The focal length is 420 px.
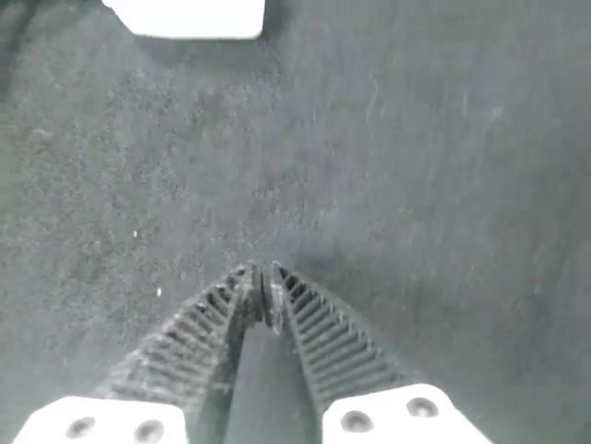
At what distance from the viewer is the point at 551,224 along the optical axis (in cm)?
14.1

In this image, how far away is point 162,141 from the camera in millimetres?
143

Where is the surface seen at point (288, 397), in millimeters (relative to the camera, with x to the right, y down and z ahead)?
(0, 58, 134)

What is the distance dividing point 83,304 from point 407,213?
111mm

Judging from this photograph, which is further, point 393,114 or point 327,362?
point 393,114

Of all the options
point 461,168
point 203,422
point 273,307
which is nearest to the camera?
point 203,422

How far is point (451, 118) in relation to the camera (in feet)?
0.474

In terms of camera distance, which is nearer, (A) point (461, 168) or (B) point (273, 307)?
(B) point (273, 307)

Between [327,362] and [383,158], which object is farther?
[383,158]

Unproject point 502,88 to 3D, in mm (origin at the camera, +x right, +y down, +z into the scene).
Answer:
(73, -44, 146)

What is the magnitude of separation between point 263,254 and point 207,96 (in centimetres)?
5.8

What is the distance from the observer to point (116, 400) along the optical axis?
7.7 centimetres

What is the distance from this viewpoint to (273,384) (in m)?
0.134

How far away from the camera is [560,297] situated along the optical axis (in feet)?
0.452

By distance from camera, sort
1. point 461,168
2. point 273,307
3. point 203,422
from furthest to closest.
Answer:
1. point 461,168
2. point 273,307
3. point 203,422

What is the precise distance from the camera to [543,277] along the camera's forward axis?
13.9 centimetres

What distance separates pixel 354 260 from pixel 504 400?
0.065m

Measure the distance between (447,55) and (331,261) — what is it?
82mm

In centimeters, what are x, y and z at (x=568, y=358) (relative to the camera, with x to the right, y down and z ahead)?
(9.0, 4.6, 13.6)

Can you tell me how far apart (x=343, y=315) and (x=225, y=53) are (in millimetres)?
100

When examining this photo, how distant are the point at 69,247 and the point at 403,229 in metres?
0.111

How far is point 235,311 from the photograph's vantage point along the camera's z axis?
105 mm

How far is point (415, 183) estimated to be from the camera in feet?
0.466
